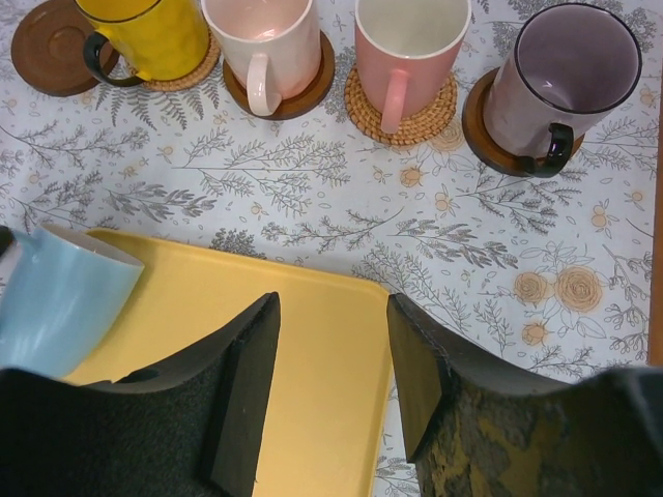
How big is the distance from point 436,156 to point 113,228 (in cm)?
30.8

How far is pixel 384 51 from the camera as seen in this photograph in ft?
0.90

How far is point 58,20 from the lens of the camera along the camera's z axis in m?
0.41

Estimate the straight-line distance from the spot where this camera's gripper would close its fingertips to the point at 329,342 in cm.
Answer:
20.2

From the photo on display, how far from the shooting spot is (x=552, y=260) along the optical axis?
1.150 ft

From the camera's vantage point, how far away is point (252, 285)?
0.36 m

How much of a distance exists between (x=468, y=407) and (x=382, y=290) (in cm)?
27.9

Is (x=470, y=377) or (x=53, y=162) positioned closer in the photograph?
(x=470, y=377)

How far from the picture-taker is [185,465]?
0.207 ft

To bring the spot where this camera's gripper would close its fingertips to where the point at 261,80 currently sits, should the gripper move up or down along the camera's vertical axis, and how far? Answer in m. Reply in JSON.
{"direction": "up", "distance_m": 0.148}

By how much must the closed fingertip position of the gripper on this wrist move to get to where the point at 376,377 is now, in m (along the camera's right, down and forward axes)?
(0.035, 0.084, 0.187)

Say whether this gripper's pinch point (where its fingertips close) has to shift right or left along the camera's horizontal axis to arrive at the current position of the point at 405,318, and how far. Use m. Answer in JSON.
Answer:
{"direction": "right", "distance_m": 0.021}

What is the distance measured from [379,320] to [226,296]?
0.14m

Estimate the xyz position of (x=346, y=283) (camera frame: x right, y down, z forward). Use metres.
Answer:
(0.010, 0.026, 0.351)

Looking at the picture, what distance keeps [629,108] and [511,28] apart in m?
0.14

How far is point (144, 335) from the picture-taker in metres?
0.35

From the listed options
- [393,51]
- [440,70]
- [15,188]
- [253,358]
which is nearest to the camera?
[253,358]

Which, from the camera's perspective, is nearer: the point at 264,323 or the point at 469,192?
the point at 264,323

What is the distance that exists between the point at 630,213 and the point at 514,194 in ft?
0.34

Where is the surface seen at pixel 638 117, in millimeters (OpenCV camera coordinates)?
(282, -126, 372)

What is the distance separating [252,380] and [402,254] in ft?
0.89

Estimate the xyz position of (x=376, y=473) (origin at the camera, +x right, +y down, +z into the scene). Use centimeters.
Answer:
(3.3, 17.8, 32.4)

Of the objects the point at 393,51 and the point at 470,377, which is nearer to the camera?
the point at 470,377

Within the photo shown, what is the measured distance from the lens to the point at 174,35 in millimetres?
343

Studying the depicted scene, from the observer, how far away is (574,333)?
0.34 m

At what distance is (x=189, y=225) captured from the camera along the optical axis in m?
0.37

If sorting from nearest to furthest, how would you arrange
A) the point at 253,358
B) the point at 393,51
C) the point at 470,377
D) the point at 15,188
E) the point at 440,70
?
the point at 470,377, the point at 253,358, the point at 440,70, the point at 393,51, the point at 15,188
